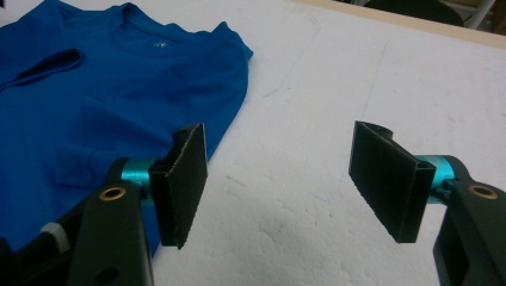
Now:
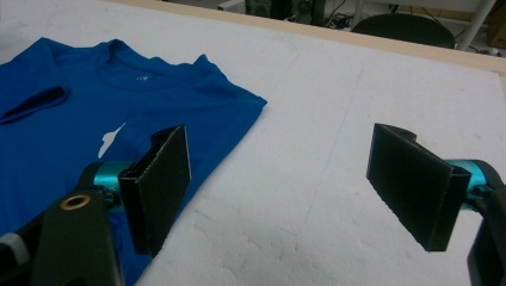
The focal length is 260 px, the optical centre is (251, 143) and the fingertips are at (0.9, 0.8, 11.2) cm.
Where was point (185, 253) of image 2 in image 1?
[220, 217]
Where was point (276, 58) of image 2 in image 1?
[297, 30]
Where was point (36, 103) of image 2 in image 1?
[51, 65]
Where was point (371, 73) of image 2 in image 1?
[396, 49]
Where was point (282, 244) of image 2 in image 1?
[316, 211]
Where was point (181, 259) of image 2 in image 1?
[217, 222]
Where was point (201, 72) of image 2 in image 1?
[220, 40]
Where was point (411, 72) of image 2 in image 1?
[435, 49]
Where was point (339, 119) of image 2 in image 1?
[365, 93]
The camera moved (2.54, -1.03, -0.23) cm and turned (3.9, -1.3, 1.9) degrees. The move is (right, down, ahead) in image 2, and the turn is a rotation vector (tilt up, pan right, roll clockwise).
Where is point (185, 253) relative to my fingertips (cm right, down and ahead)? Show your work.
Same point in image 1: (220, 217)
Lens distortion: small
Without the rotation = (220, 217) rotated by (-3.9, 1.3, -1.9) degrees = (228, 237)
Disparity in x = 228 − 185 = 43 px
Pixels from centre = 228 − 251 = -23 px
Depth = (focal length × move right − pixels from centre × move ahead) / disparity = (260 × 2.54 − (-23) × (-0.23)) / 43 = (660.4 − 5.29) / 43 = 655.11 / 43 = 15.2 cm
Right of the camera = (x − centre x) × depth / focal length = (185 − 251) × 15.2 / 260 = -3.9 cm
Down from the camera = (y − centre y) × depth / focal length = (253 − 143) × 15.2 / 260 = 6.4 cm
From the fingertips = (right, down, depth) − fingertips = (-3.9, 6.4, 15.2) − (0.9, 0.8, 11.2) = (-4.8, 5.6, 4.0) cm
Between the fingers? no
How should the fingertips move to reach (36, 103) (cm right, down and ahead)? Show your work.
Same point in image 1: (51, 65)
Lens distortion: small
Without the rotation = (51, 65) rotated by (-3.9, 1.3, -1.9) degrees = (61, 91)
Disparity in x = 61 − 36 = 25 px
Pixels from centre = 61 − 251 = -190 px
Depth = (focal length × move right − pixels from centre × move ahead) / disparity = (260 × 2.54 − (-190) × (-0.23)) / 25 = (660.4 − 43.7) / 25 = 616.7 / 25 = 24.7 cm
Right of the camera ≈ -20.7 cm
Down from the camera ≈ -3.9 cm
From the fingertips = (right, down, depth) − fingertips = (-20.7, -3.9, 24.7) − (0.9, 0.8, 11.2) = (-21.6, -4.7, 13.5) cm
Between the fingers? no
